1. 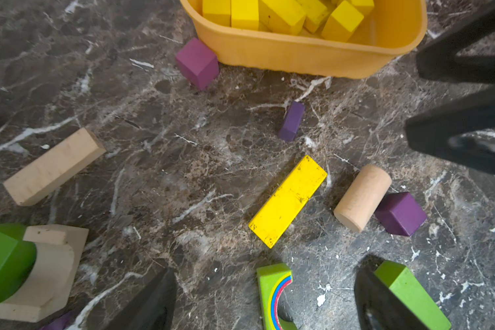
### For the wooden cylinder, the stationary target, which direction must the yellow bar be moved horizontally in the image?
right

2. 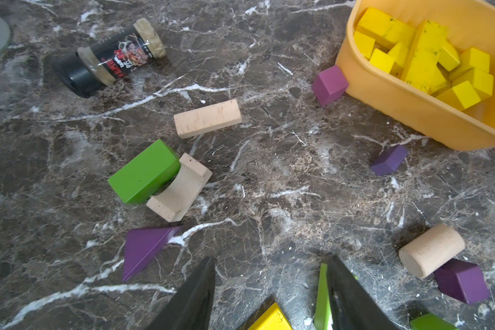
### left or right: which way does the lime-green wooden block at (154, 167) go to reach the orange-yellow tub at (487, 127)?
right

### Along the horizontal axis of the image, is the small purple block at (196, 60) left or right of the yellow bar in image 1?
left

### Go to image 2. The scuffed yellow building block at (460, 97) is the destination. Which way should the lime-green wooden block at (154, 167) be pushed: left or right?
right

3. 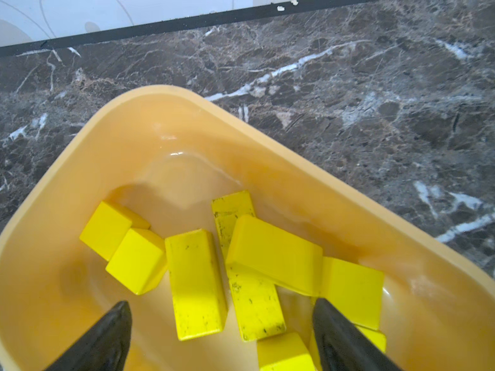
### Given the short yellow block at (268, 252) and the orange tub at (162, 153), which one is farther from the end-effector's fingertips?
the orange tub

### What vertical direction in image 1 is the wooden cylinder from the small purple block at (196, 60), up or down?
down

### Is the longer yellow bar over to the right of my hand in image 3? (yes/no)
yes

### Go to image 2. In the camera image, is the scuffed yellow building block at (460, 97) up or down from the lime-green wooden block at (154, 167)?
up

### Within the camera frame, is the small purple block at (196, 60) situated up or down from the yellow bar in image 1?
up

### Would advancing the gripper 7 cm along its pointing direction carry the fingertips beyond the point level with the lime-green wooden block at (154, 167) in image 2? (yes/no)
no

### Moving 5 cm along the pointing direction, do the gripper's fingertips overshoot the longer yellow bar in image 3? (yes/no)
yes

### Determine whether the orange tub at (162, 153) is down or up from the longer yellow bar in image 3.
up

